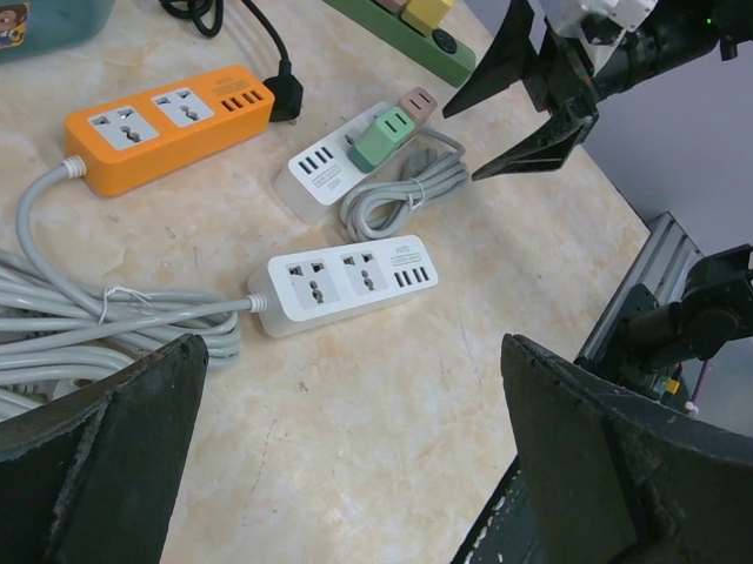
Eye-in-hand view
**Looking at this photo, which side of the orange socket strip holds the green plug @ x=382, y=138, left or right?**
right

**If a spotlight sweeping sideways lit the orange socket strip first and then the green plug, which way was it moving, right or left?**
right

